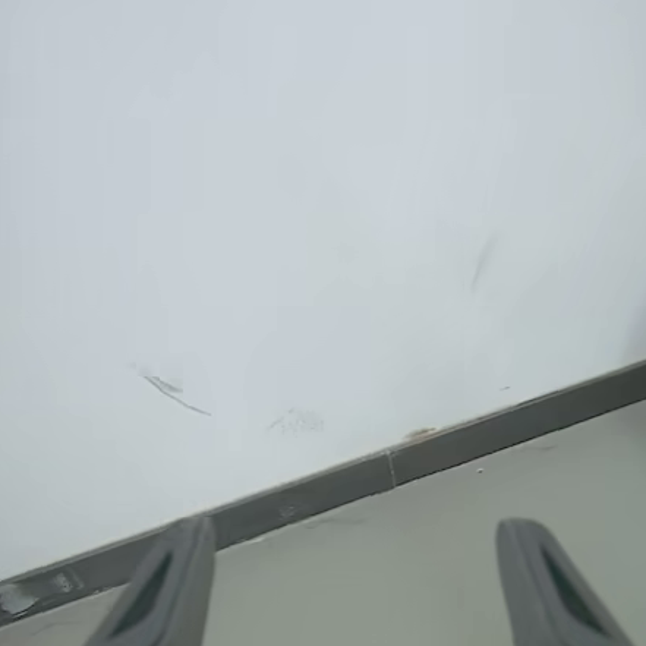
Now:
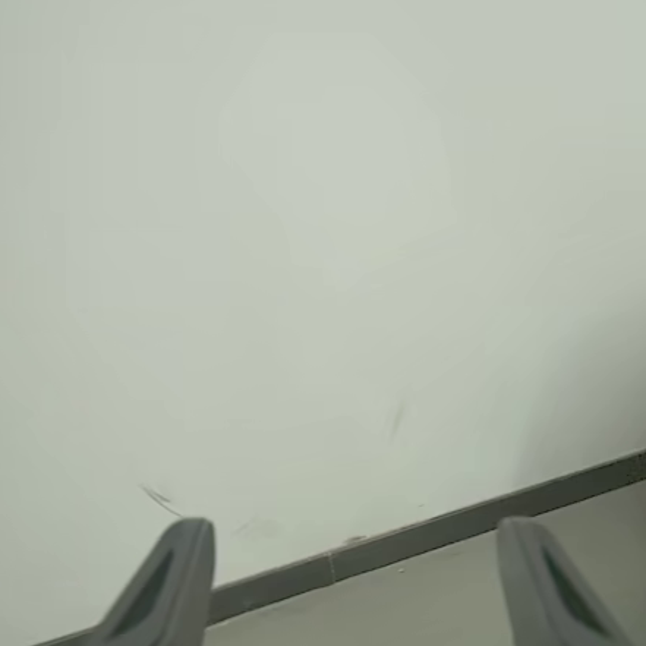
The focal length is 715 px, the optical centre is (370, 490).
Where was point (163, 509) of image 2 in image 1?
[172, 400]
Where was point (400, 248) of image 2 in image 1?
[488, 7]
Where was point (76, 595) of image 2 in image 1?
[72, 511]
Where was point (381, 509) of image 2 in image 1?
[452, 393]
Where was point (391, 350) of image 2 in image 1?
[471, 171]
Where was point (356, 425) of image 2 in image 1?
[421, 281]
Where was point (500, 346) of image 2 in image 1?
[622, 163]
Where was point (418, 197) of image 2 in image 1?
out of view
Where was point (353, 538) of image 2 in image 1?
[416, 431]
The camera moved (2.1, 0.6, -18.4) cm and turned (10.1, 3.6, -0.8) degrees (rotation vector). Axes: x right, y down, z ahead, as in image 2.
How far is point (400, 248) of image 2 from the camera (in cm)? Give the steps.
In image 1: (488, 7)
Lens distortion: too large to triangulate
Estimated depth ≈ 69.6 cm
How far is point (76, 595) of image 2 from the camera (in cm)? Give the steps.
In image 1: (72, 511)
Lens distortion: small
Without the rotation = (72, 511) rotated by (-10.1, -3.6, 0.8) degrees = (10, 637)
Disparity in x = 10 − 76 = -66 px
Pixels from centre = 10 − 370 = -360 px
Depth = (focal length × move right − pixels from centre × move ahead) / disparity = (715 × 2.1 − (-360) × (-18.4)) / (-66) = (1501.5 − 6624) / (-66) = -5122.5 / (-66) = 77.6 cm
